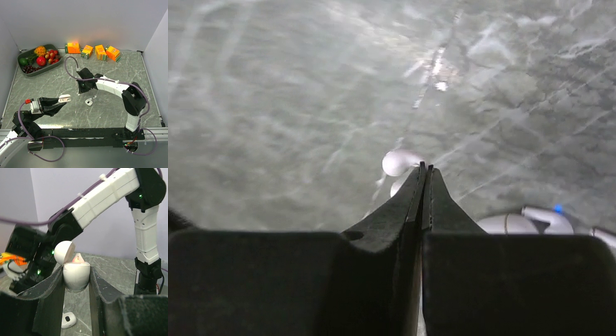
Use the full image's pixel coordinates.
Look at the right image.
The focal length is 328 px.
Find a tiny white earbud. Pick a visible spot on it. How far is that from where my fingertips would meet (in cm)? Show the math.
Where the fingertips would meet: at (426, 175), depth ≈ 14.9 cm
Tiny white earbud: at (402, 162), depth ≈ 15.2 cm
Ahead = object depth - fingertip depth = 15.2 - 14.9 = 0.3 cm
Right of the fingertips ≈ -1.2 cm
Down from the fingertips ≈ -0.6 cm
Total distance = √(ahead² + right² + down²) = √(0.3² + (-1.2)² + (-0.6)²) = 1.4 cm
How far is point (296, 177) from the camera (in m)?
0.25
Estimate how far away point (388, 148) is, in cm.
21.7
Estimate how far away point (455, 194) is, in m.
0.21
